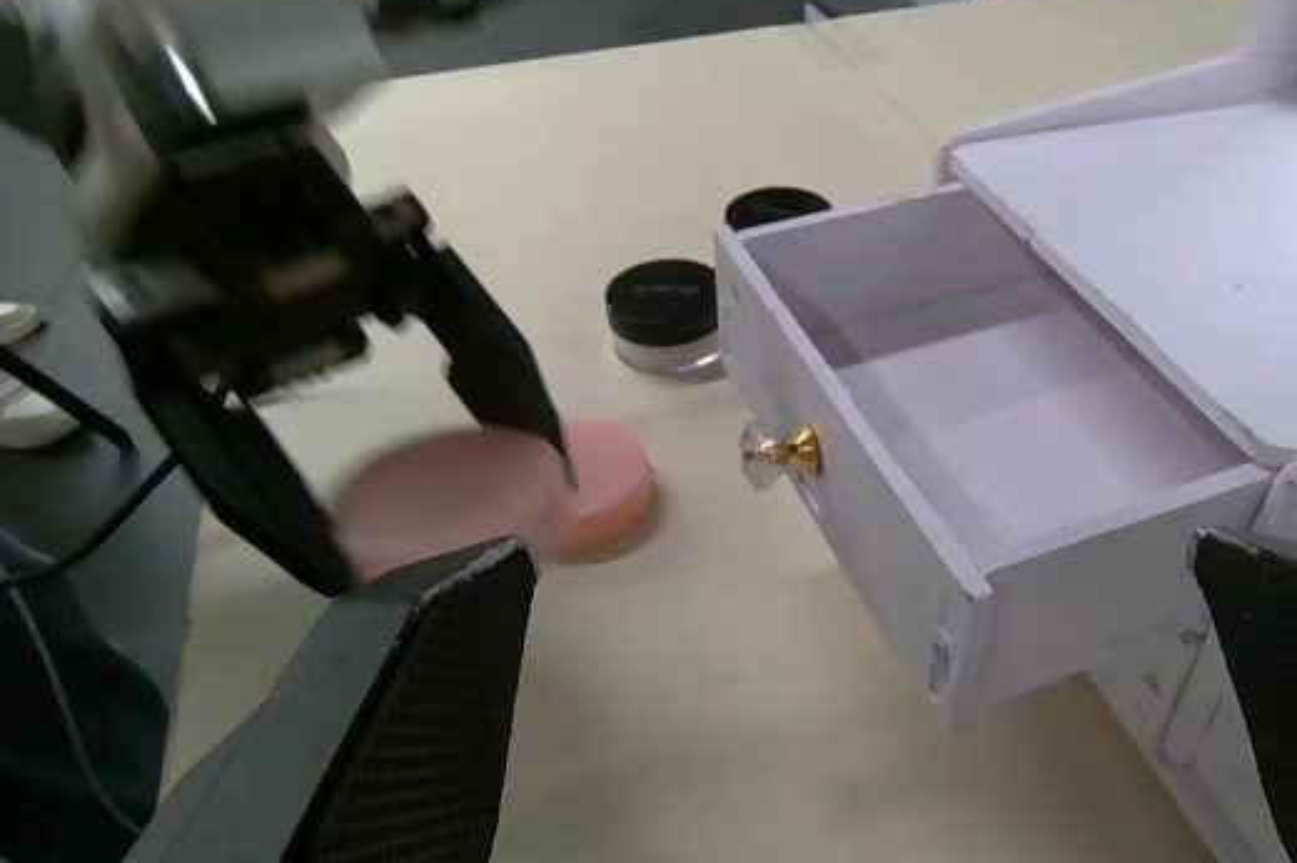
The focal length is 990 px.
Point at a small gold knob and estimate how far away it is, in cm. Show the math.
Pixel: (769, 457)
Edge pixels: (742, 456), (819, 456)
Span in pixels = 819 − 742 = 77 px
Physical span ≈ 1.9 cm
Distance from the camera = focal length × physical span ÷ span in pixels = 990 × 1.9 ÷ 77 = 24.4 cm
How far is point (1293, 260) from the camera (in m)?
0.250
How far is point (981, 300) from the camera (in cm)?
31.3
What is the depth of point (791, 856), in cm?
26.1
